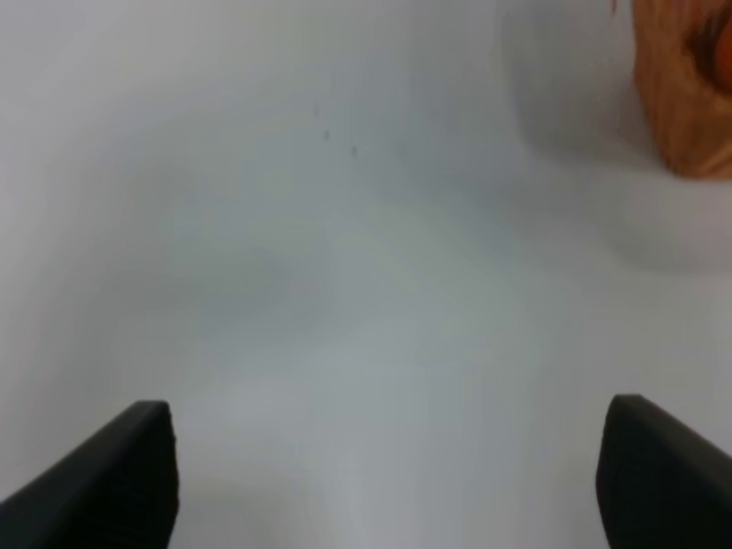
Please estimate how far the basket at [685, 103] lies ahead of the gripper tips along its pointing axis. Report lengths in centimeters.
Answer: 32.3 cm
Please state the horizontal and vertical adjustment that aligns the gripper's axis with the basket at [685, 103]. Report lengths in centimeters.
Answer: right: 18.5 cm; up: 0.8 cm
